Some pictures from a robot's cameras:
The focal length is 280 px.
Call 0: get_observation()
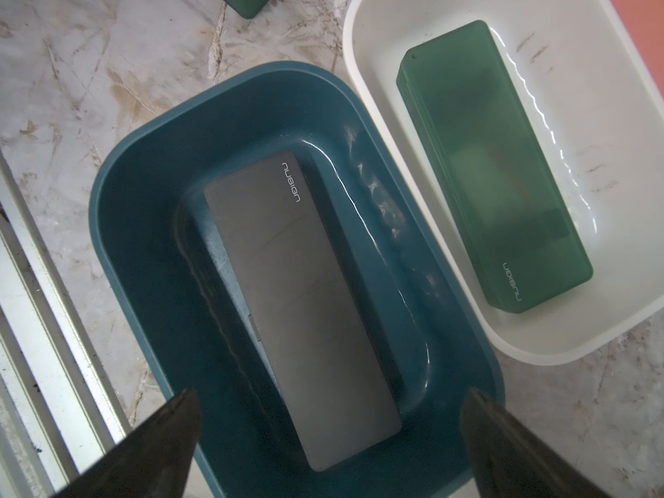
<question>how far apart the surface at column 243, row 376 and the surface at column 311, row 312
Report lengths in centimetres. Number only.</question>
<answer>7</answer>
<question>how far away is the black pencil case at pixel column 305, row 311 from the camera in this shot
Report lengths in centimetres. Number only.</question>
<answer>19</answer>
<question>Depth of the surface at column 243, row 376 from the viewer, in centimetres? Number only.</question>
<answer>21</answer>
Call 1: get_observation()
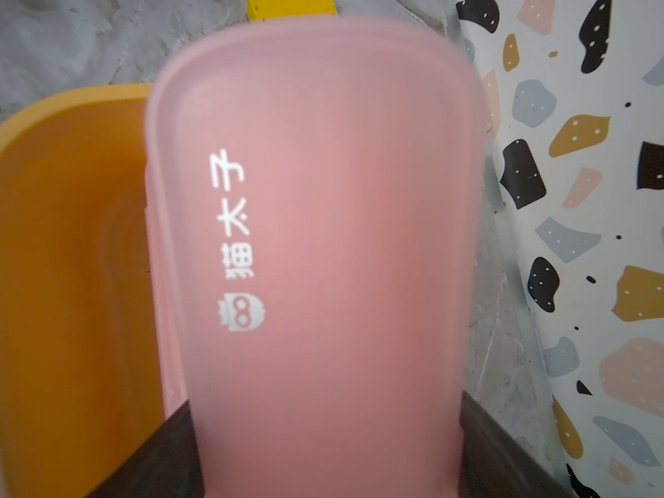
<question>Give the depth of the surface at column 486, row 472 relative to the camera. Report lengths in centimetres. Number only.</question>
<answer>7</answer>
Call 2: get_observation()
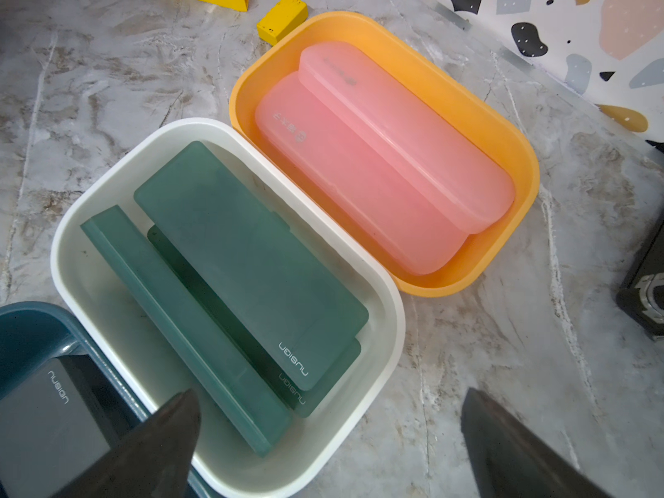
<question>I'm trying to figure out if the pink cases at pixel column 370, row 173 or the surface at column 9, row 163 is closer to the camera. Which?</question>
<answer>pink cases at pixel column 370, row 173</answer>
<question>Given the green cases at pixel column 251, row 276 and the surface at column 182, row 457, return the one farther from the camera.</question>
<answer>green cases at pixel column 251, row 276</answer>
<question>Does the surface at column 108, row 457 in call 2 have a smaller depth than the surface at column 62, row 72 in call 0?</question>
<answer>Yes.</answer>
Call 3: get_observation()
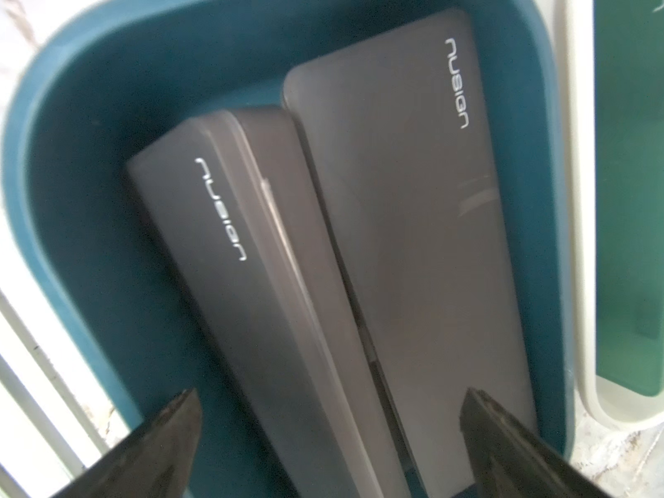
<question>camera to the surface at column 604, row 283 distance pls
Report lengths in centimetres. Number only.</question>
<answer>14</answer>
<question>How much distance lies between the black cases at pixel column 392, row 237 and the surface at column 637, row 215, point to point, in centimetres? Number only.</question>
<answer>11</answer>
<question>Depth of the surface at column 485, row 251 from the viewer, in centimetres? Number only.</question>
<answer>11</answer>
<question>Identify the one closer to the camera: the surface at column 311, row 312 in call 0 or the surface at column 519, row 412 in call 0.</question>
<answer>surface at column 311, row 312 in call 0</answer>
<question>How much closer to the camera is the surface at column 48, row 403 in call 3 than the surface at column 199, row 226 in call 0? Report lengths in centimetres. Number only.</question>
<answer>7</answer>
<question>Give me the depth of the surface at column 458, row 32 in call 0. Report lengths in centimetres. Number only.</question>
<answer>20</answer>
